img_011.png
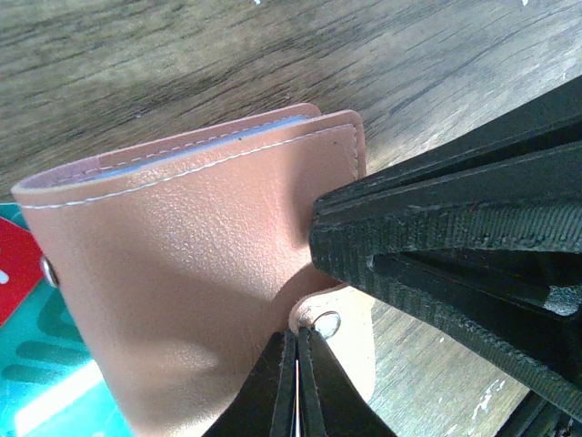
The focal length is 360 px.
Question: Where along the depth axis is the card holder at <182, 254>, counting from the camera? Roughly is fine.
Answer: 7 cm

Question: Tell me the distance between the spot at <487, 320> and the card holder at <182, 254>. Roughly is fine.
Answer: 7 cm

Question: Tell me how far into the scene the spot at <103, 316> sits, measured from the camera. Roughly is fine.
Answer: 7 cm

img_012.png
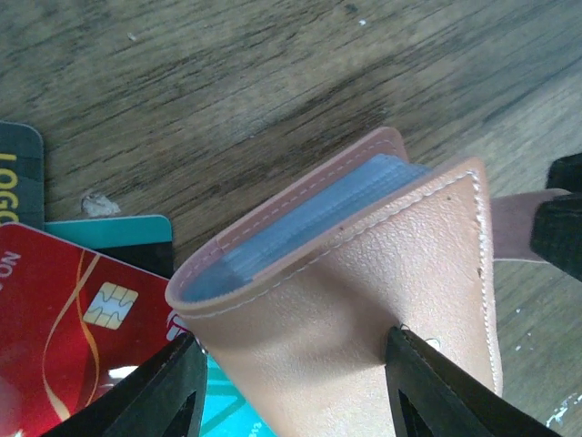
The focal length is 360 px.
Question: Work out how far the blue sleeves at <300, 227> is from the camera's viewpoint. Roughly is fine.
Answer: 9 cm

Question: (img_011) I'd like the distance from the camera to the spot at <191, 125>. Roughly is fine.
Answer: 8 cm

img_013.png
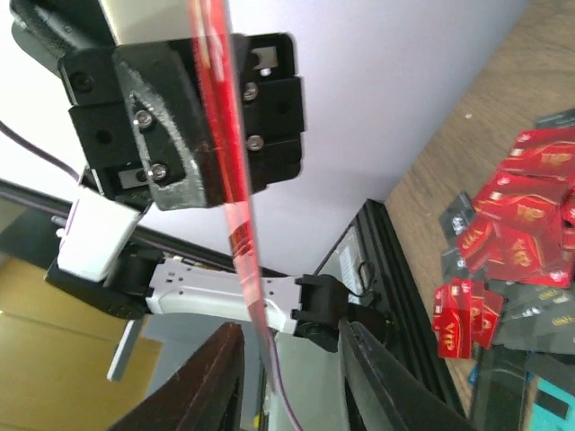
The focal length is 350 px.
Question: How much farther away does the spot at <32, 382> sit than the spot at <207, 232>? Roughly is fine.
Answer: 203 cm

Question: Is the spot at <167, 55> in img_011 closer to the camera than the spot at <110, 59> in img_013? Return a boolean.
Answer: true

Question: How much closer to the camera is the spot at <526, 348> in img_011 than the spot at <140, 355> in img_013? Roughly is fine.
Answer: 316 cm

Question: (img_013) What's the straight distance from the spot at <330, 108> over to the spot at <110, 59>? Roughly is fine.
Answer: 53 cm

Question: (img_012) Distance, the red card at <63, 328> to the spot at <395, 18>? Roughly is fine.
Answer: 11 cm

